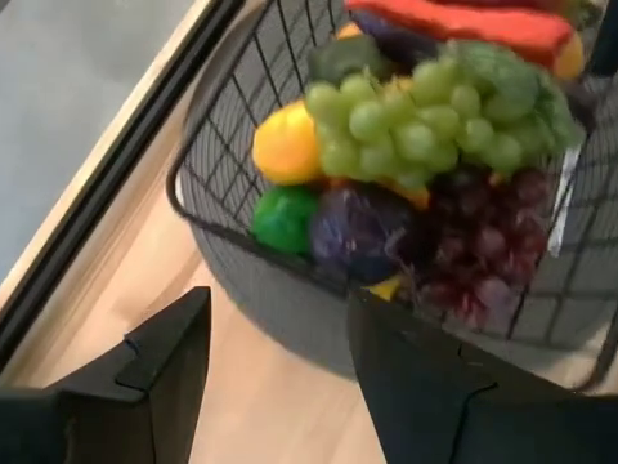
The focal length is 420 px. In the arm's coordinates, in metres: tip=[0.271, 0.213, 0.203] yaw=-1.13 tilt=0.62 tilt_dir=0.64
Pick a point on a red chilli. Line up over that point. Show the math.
Red chilli: pixel (473, 23)
Where the gripper would land: (303, 332)
Offset right in the picture ≈ 0.117 m
Offset up in the picture ≈ 0.190 m
Picture right, in the arm's axes = (cos(yaw), sin(yaw)) = (cos(-1.13), sin(-1.13)) = (0.427, -0.904)
Picture up, in the arm's axes = (-sin(yaw), cos(yaw)) = (0.904, 0.427)
Move = offset right × picture right + offset up × picture up = 0.117 × (0.427, -0.904) + 0.190 × (0.904, 0.427) = (0.222, -0.025) m
Target = tip + move = (0.271, 0.213) + (0.222, -0.025) = (0.493, 0.188) m
Distance to move = √(0.222² + (-0.025)²) = 0.223 m
Lined up before moving (within 0.02 m)? 0.223 ≥ 0.02, so no
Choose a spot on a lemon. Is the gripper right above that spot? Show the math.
Lemon: pixel (283, 142)
Where the gripper would land: (303, 332)
Offset right in the picture ≈ -0.007 m
Offset up in the picture ≈ 0.110 m
Picture right, in the arm's axes = (cos(yaw), sin(yaw)) = (cos(-1.13), sin(-1.13)) = (0.427, -0.904)
Picture up, in the arm's axes = (-sin(yaw), cos(yaw)) = (0.904, 0.427)
Move = offset right × picture right + offset up × picture up = -0.007 × (0.427, -0.904) + 0.110 × (0.904, 0.427) = (0.096, 0.053) m
Target = tip + move = (0.271, 0.213) + (0.096, 0.053) = (0.367, 0.266) m
Distance to move = √(0.096² + 0.053²) = 0.110 m
Lined up (within 0.02 m)? 0.110 ≥ 0.02, so no
